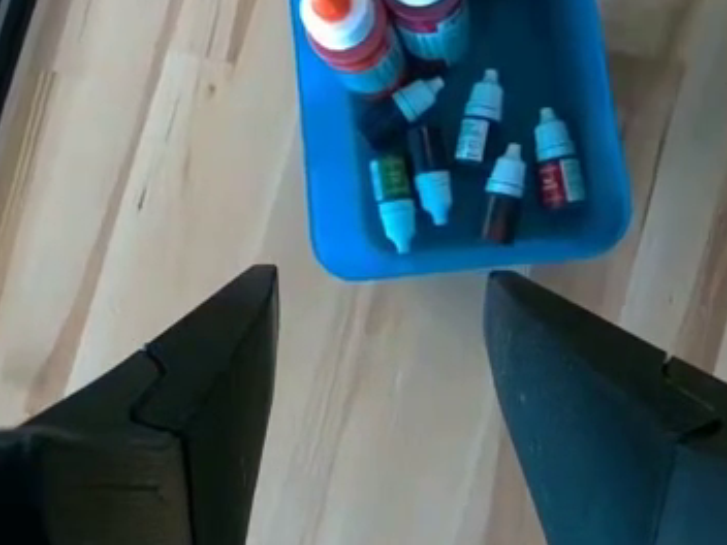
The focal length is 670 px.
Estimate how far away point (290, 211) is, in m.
0.35
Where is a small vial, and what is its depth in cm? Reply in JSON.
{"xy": [556, 149], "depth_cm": 30.4}
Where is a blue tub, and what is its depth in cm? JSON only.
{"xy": [538, 15], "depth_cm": 33.0}
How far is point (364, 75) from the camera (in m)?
0.30
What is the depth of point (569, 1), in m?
0.29
